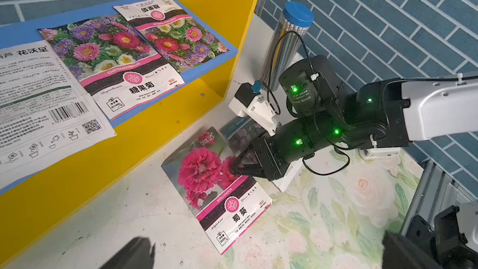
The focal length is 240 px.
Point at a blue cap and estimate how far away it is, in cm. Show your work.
Position in the image: (299, 15)
Edge pixels: (283, 9), (313, 19)
Span in pixels = sqrt((313 - 283)^2 + (19 - 9)^2) = 32 px
Real span: about 6.6 cm
Depth = focal length * real span / span in pixels = 240 * 6.6 / 32 = 49.5 cm
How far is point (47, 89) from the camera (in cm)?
28.0
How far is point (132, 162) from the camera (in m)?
0.40
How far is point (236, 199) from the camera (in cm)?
43.3
